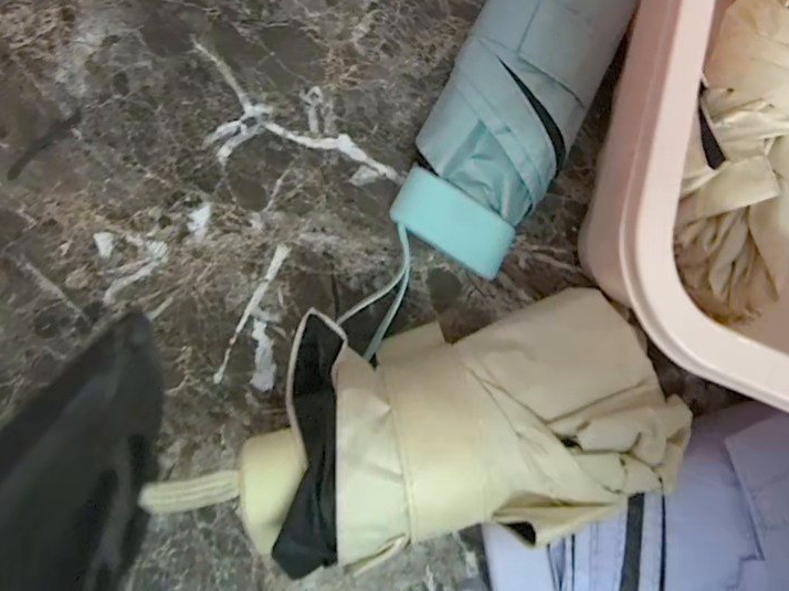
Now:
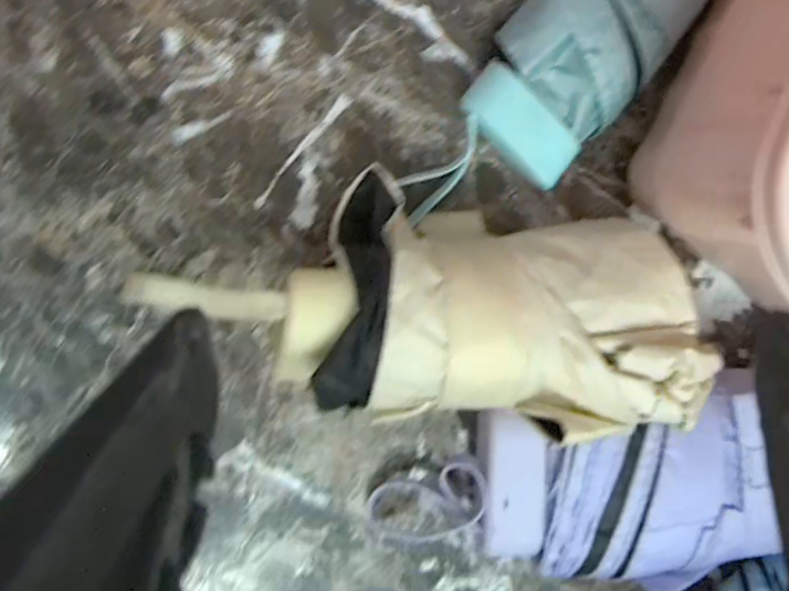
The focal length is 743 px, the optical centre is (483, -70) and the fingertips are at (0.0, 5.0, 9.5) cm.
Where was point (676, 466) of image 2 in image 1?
[682, 530]
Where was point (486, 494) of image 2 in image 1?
out of view
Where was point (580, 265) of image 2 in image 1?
[527, 352]
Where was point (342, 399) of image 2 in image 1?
[311, 561]
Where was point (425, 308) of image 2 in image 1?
[374, 444]
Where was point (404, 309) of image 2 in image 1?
[352, 451]
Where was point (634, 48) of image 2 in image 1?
[545, 115]
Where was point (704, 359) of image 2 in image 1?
[668, 414]
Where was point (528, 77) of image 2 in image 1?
[448, 174]
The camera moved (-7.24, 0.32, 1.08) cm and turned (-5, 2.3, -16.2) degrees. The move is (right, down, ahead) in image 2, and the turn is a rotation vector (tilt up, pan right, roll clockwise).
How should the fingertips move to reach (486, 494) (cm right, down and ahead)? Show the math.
Same point in image 1: out of view, so can't triangulate
Depth by eye ~ 28.9 cm
Right of the camera ~ 0.2 cm
Down from the camera ~ 20.6 cm
Offset = (right, down, depth) - fingertips = (0.2, 20.6, 28.9) - (0.0, 5.0, 9.5) = (0.2, 15.6, 19.4) cm
Is that point where the fingertips would close? no
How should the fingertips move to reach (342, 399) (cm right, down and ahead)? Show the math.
Same point in image 1: (311, 561)
Lens distortion: small
With the camera's turn undone = (311, 561) rotated by (5, -2.3, 16.2) degrees = (139, 394)
Parallax in x = 139 - 342 = -203 px
Pixels from centre = 139 - 483 = -344 px
Depth = (focal length * move right - pixels from centre * move ahead) / parallax = (743 * (-7.24) - (-344) * 1.08) / (-203) = (-5379.32 - (-371.52)) / (-203) = -5007.8 / (-203) = 24.7 cm
Right of the camera ~ -4.7 cm
Down from the camera ~ 14.6 cm
Offset = (right, down, depth) - fingertips = (-4.7, 14.6, 24.7) - (0.0, 5.0, 9.5) = (-4.7, 9.6, 15.2) cm
Is that point where the fingertips would close? no
